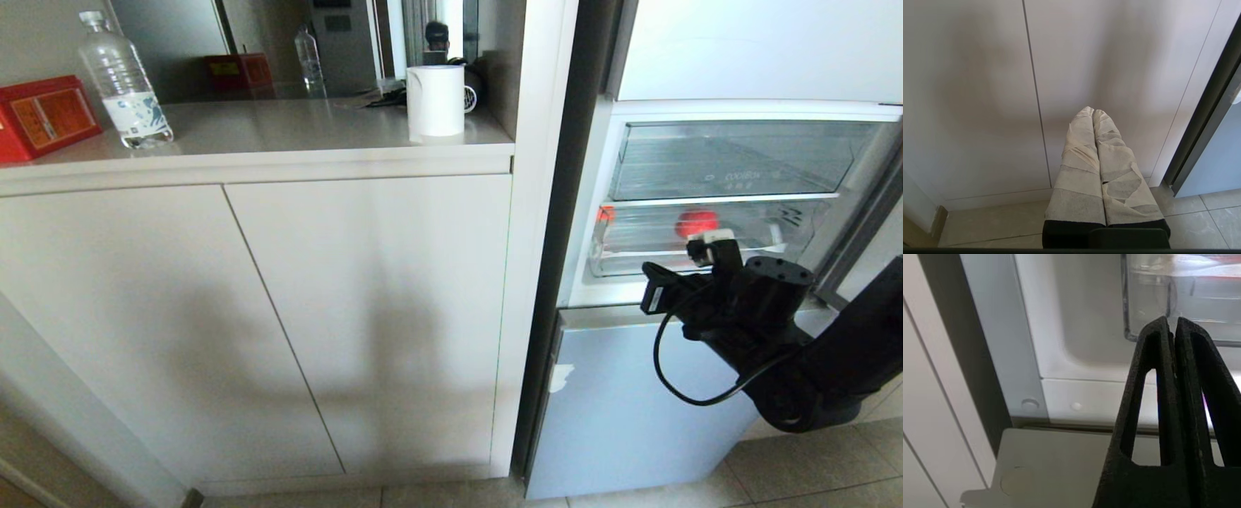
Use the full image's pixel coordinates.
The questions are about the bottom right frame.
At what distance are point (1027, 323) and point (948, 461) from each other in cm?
21.9

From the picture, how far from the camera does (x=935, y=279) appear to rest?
0.888 feet

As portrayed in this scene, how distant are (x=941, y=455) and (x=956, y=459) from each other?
13 millimetres

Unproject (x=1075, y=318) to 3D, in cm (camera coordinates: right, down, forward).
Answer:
(0.3, -3.7, 25.7)

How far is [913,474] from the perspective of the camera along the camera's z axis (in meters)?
0.455

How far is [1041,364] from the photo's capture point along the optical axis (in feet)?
0.930

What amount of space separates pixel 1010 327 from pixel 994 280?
36mm

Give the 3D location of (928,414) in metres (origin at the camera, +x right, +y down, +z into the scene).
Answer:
(-0.113, 0.025, 0.376)

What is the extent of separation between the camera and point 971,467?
0.431 m

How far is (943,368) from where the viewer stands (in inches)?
13.10

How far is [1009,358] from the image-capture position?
0.923 feet

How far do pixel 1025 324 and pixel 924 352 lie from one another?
97mm

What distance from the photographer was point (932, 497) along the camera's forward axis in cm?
48.8

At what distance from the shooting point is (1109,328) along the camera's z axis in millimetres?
262

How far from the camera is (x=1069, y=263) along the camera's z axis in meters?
0.229

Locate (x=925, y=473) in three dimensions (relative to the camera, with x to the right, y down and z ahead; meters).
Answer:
(-0.136, 0.086, 0.451)

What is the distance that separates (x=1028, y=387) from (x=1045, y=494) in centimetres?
7.0
